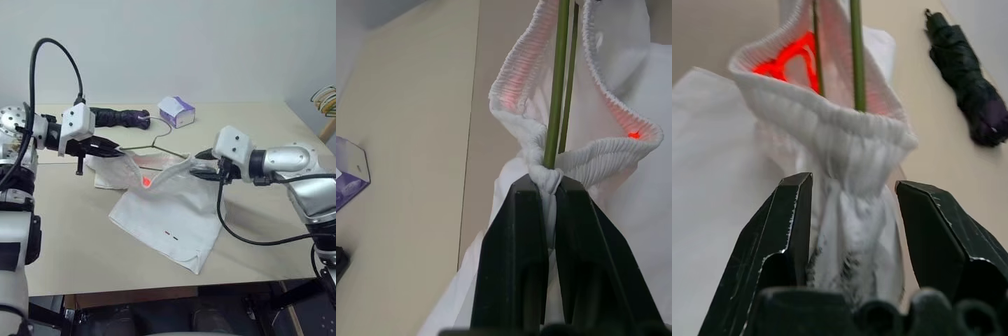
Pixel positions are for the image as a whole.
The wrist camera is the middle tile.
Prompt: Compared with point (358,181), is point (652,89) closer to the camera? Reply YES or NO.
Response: YES

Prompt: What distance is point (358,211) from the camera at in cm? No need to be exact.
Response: approximately 44 centimetres

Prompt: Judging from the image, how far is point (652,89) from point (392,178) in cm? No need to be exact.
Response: approximately 38 centimetres

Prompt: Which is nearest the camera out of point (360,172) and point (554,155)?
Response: point (554,155)

